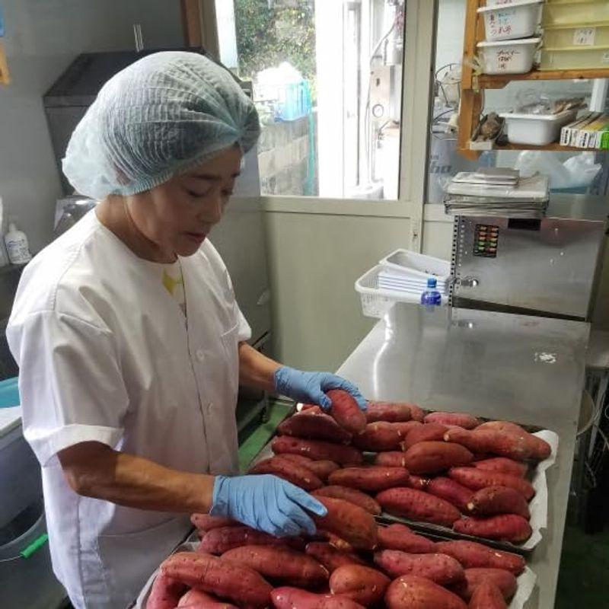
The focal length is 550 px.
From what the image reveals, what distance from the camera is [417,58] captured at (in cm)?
225

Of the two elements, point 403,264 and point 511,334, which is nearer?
point 511,334

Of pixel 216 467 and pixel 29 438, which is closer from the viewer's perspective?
pixel 29 438

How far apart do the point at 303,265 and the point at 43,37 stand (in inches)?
58.0

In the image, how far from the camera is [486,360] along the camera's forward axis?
1.62 meters

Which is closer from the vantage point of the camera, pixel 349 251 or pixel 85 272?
pixel 85 272

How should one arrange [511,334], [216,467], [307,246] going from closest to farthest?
1. [216,467]
2. [511,334]
3. [307,246]

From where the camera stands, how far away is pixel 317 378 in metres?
1.26

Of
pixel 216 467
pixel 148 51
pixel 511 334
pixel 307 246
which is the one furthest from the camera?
pixel 307 246

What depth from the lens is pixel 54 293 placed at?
87cm

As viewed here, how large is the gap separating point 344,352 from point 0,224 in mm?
1709

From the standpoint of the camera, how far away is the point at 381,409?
3.98ft

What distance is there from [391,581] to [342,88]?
2.30m

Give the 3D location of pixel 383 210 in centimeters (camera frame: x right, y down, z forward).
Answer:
(36, -43, 254)

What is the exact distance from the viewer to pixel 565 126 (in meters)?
1.72

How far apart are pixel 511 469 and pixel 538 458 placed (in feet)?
0.33

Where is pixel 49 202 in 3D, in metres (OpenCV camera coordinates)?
(-1.03, -0.41, 2.22)

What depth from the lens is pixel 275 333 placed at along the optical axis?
3018mm

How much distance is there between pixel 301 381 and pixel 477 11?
1248 mm

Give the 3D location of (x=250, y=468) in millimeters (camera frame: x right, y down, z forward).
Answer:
(-103, 316, 1058)

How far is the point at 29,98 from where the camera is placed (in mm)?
2082

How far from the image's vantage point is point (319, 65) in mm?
2609

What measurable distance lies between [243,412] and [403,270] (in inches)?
46.0
